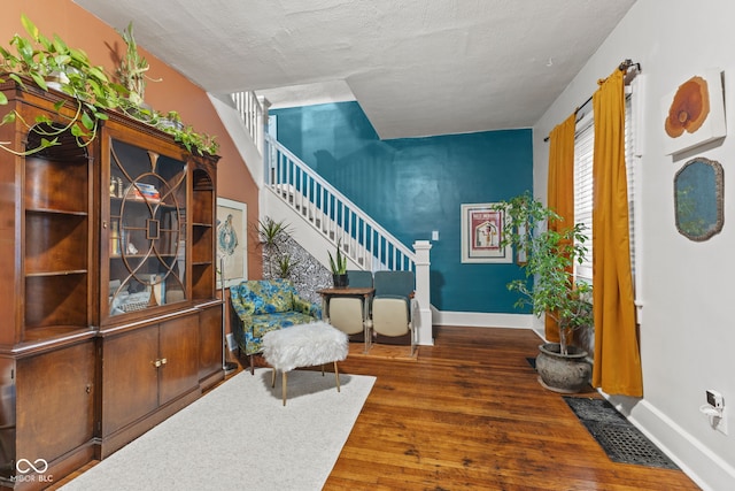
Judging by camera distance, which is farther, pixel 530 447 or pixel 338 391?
pixel 338 391

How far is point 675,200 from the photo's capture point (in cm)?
179

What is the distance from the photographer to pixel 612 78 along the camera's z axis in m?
2.24

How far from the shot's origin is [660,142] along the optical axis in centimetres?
190

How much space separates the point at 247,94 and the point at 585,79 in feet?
12.6

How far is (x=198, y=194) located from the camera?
2879mm

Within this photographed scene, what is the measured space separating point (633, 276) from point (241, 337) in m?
3.18

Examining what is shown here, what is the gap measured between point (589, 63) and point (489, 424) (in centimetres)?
311

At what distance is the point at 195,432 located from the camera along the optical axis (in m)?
2.05

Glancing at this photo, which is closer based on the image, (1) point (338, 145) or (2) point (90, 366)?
(2) point (90, 366)

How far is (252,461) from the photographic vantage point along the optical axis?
1.78m

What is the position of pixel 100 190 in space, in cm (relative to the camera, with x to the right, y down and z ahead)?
(-154, -32, 186)

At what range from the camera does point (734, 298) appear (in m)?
1.43

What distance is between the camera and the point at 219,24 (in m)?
2.35

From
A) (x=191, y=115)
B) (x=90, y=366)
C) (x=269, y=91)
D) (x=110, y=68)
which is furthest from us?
(x=269, y=91)

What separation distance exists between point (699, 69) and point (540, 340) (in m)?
3.24

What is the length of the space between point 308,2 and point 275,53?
28.7 inches

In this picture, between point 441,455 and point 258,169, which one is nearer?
point 441,455

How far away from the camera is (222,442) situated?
1.96 metres

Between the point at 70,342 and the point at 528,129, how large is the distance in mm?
5426

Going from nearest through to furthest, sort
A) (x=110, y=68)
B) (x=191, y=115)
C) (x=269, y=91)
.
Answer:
(x=110, y=68), (x=191, y=115), (x=269, y=91)

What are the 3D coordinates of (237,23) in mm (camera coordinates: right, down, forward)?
(-951, -1616, 2348)

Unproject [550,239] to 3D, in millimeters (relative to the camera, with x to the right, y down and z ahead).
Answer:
(1498, -47, 2633)
